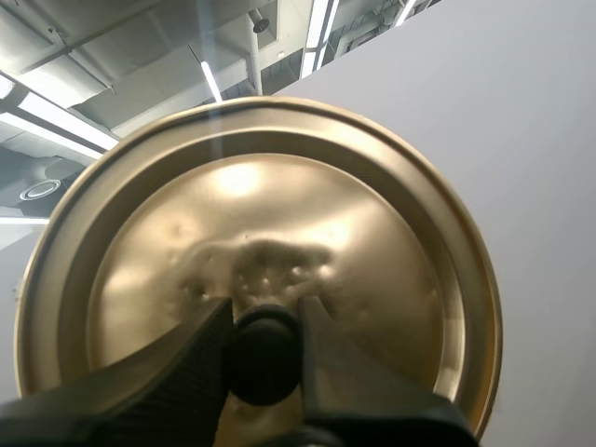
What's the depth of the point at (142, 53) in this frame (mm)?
Roughly 2658 mm from the viewpoint.

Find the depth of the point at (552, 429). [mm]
Close to 439 mm.

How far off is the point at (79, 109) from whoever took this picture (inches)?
Looks like 113.8 in.

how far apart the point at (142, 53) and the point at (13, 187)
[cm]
approx 129.2 cm

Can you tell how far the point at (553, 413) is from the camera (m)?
Somewhere near 0.439 m.

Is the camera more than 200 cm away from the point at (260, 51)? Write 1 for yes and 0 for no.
1

